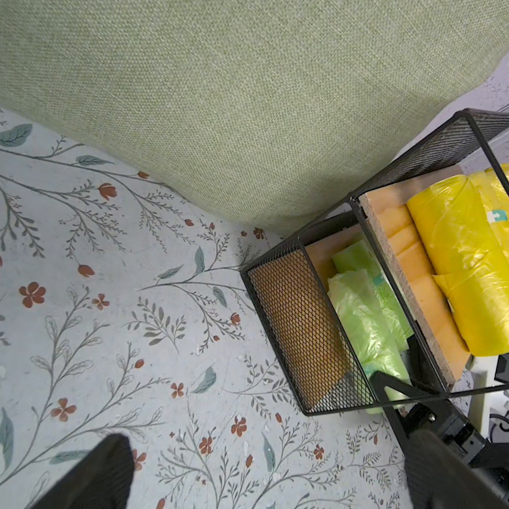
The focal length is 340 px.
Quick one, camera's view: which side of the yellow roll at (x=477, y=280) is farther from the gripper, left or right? Right
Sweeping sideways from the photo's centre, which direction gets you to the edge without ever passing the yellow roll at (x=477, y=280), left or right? Left
